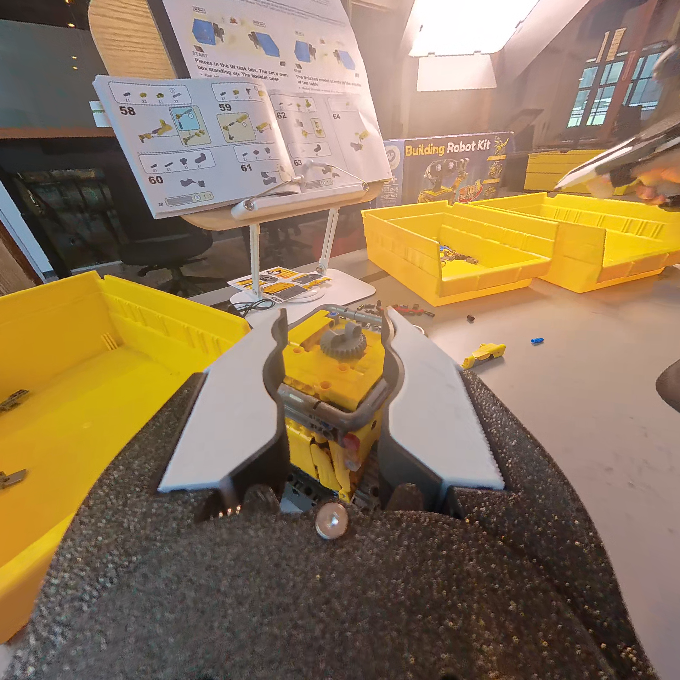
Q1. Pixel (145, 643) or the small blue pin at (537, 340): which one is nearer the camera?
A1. Pixel (145, 643) is nearer the lens.

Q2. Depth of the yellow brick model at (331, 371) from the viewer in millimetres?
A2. I'd estimate 152 mm.

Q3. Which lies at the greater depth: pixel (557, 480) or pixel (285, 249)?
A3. Pixel (285, 249) is further away.

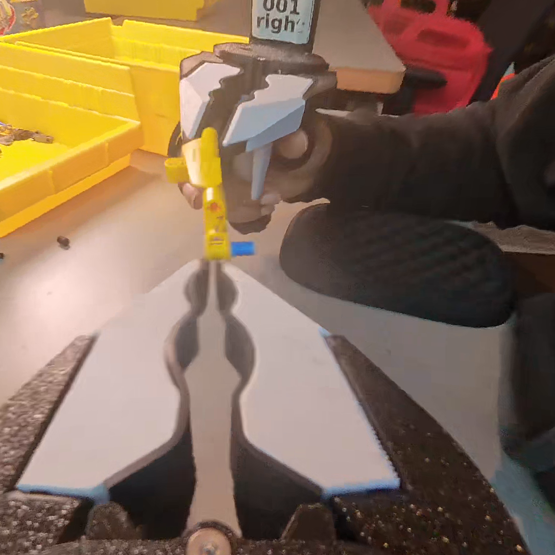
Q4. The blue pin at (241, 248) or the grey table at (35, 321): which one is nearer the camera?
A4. The blue pin is nearer the lens.

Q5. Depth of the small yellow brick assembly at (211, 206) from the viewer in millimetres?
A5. I'd estimate 148 mm.

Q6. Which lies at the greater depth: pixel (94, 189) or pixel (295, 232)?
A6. Pixel (94, 189) is further away.

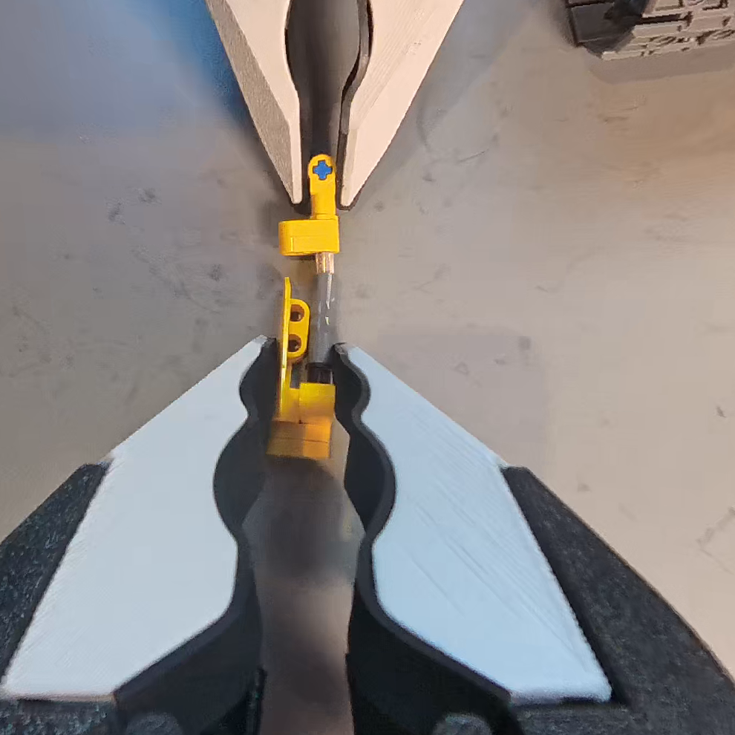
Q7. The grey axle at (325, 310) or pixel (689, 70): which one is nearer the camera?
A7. The grey axle at (325, 310) is nearer the lens.

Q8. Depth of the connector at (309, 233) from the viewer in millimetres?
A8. I'd estimate 153 mm.

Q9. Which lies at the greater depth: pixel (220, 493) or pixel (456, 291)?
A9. Pixel (456, 291) is further away.

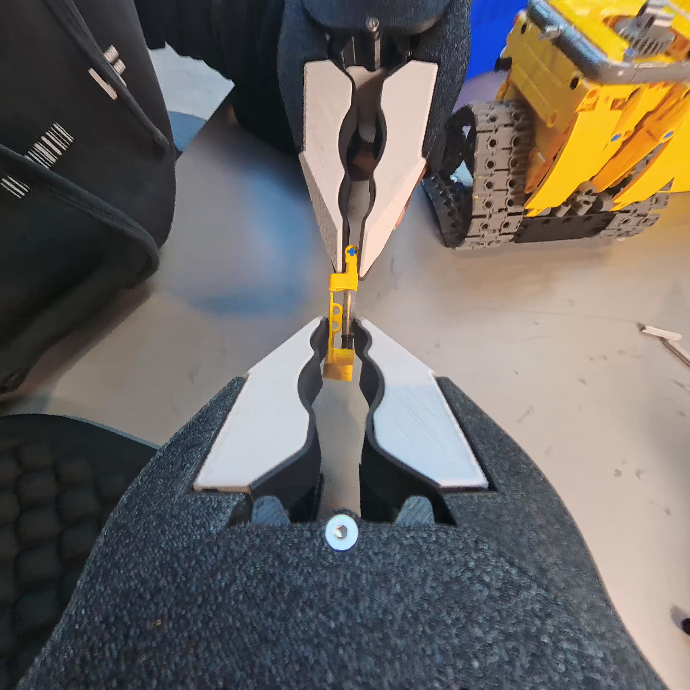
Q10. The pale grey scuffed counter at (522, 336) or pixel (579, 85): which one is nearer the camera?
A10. Pixel (579, 85) is nearer the lens.

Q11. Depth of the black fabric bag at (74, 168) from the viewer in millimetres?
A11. I'd estimate 161 mm.

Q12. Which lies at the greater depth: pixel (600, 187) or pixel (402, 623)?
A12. Pixel (600, 187) is further away.

